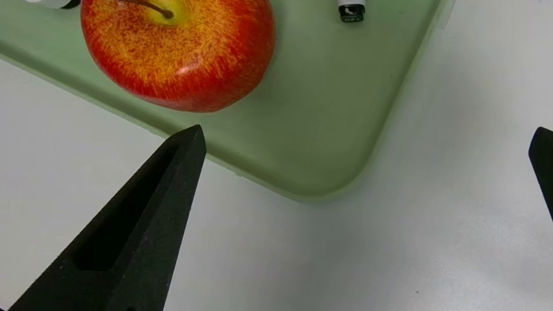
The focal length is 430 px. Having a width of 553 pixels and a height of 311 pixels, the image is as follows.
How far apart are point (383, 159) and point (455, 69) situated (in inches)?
2.29

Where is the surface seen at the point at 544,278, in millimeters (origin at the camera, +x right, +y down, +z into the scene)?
(131, 61, 194)

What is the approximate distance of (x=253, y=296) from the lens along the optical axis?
236 millimetres

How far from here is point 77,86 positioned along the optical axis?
0.266 m

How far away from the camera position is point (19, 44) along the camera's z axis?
27.7 cm

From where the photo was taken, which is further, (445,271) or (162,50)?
(445,271)

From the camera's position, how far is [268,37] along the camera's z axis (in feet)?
0.634

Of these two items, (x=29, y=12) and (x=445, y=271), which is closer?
(x=445, y=271)

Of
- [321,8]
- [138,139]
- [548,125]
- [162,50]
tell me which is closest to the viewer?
[162,50]

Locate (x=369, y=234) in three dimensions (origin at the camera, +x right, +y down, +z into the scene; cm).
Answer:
(4.9, 4.1, 21.8)

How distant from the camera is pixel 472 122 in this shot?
20.4 cm

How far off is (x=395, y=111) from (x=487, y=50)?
54 mm

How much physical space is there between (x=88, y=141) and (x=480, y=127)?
220 mm

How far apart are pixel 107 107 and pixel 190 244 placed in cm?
8.9

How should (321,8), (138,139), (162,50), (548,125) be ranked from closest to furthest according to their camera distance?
1. (162,50)
2. (548,125)
3. (321,8)
4. (138,139)

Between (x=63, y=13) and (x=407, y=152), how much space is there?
215mm

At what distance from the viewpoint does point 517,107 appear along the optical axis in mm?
198

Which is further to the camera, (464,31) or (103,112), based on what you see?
(103,112)

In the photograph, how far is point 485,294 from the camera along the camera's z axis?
201 millimetres

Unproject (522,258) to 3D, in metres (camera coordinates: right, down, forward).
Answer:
(0.121, 0.051, 0.197)

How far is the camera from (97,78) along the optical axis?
0.262 meters

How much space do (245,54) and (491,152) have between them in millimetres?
128

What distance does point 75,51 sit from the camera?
0.266 metres
